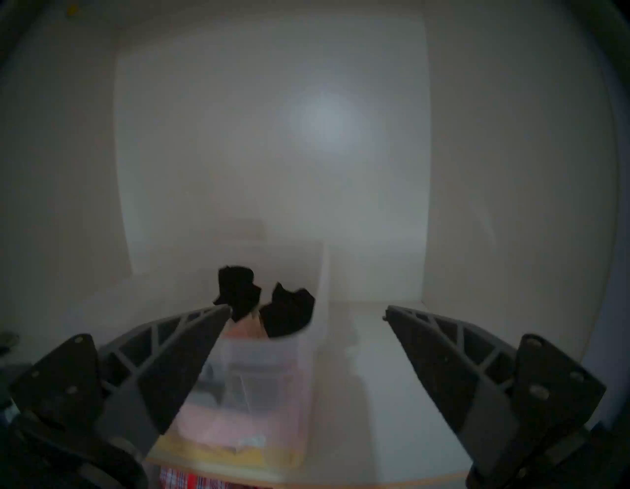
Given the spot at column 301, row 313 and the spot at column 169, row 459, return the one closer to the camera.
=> spot at column 169, row 459
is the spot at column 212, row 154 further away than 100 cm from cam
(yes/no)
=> No
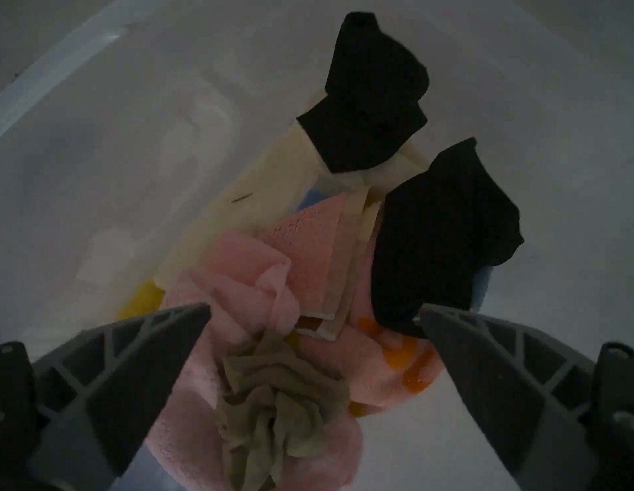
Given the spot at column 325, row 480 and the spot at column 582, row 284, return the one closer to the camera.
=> spot at column 325, row 480
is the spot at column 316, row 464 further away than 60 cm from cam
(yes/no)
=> No
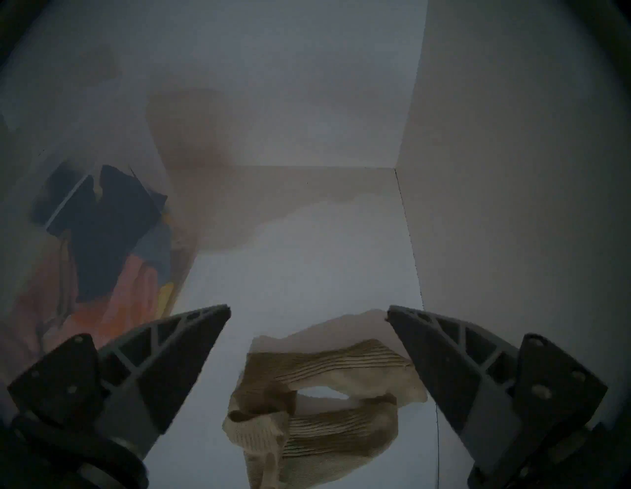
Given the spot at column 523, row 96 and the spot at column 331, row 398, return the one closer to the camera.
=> spot at column 523, row 96
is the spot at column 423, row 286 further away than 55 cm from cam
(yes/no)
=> No
